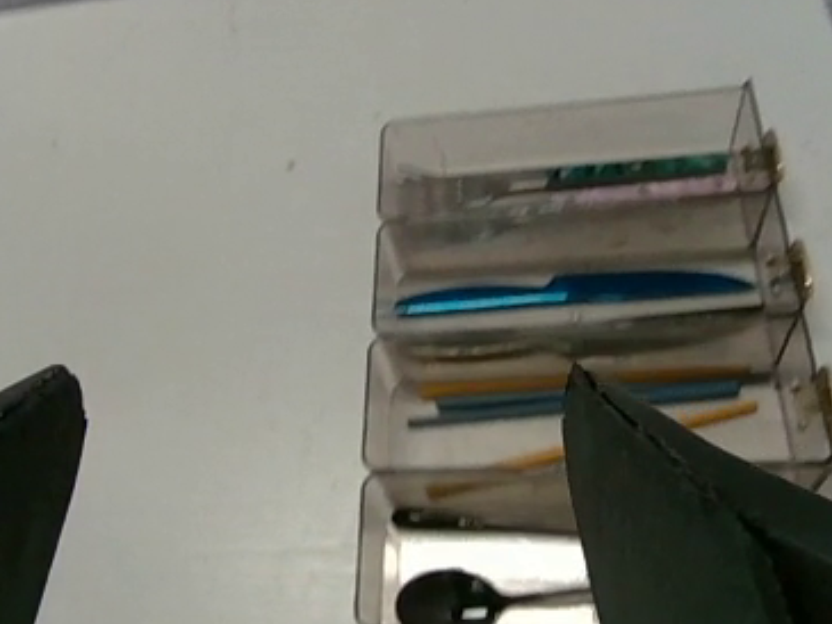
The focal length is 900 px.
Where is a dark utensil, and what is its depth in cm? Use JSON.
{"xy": [445, 597], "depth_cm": 45.8}
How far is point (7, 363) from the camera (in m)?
0.617
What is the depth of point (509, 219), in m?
0.588
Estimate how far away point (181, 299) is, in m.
0.616
